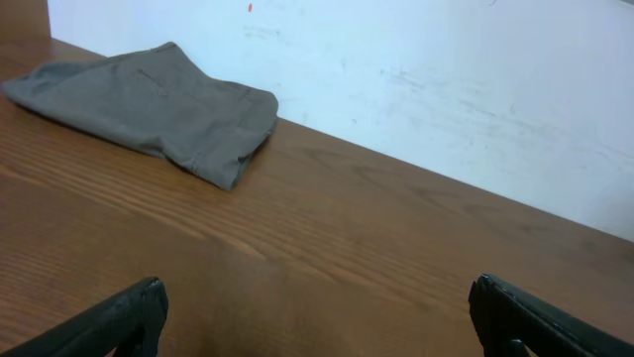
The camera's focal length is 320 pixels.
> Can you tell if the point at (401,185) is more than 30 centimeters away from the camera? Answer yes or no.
yes
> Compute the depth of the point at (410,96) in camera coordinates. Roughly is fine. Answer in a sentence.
In camera coordinates, the point at (410,96) has a depth of 56 centimeters.
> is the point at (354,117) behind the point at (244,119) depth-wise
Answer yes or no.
yes
